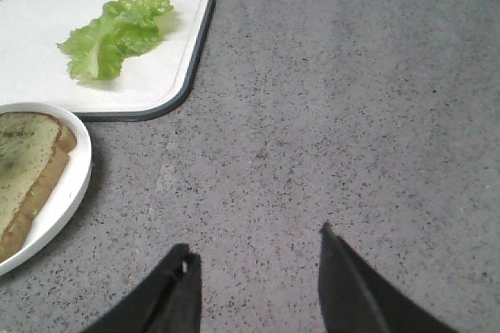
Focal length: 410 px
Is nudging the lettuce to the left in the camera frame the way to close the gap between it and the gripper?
No
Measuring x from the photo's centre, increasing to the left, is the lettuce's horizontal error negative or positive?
Positive
